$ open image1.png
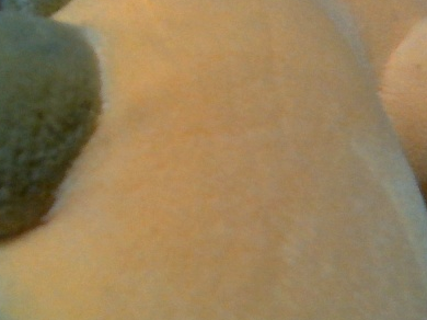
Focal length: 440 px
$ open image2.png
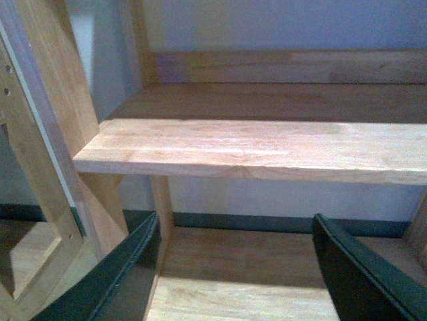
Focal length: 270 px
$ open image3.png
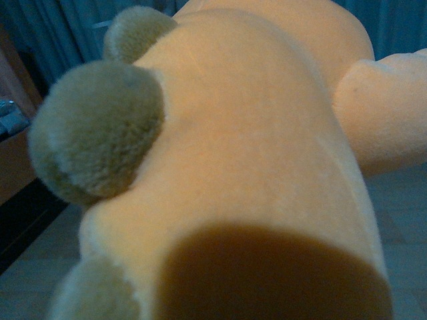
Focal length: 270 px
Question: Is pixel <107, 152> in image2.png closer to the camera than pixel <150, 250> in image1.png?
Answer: Nope.

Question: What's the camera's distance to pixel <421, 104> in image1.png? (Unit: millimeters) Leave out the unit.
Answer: 103

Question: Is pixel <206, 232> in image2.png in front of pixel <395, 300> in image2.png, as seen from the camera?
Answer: Nope.

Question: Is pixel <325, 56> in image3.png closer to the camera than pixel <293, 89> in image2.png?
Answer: Yep.

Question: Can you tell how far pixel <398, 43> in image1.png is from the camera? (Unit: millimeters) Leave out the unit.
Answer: 109

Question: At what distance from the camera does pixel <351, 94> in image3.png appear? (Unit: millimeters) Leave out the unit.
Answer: 97

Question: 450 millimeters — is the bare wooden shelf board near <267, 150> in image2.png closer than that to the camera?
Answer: Yep.

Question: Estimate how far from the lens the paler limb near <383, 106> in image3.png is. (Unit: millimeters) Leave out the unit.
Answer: 94

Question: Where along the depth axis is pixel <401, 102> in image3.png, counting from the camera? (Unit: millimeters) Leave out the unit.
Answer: 94

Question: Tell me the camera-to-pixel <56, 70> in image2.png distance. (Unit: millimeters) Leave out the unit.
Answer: 260

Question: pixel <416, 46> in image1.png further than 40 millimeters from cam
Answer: Yep.

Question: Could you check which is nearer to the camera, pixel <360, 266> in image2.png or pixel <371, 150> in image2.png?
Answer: pixel <360, 266> in image2.png

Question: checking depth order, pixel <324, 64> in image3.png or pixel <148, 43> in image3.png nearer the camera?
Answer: pixel <148, 43> in image3.png

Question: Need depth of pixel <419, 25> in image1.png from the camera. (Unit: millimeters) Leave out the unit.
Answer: 112

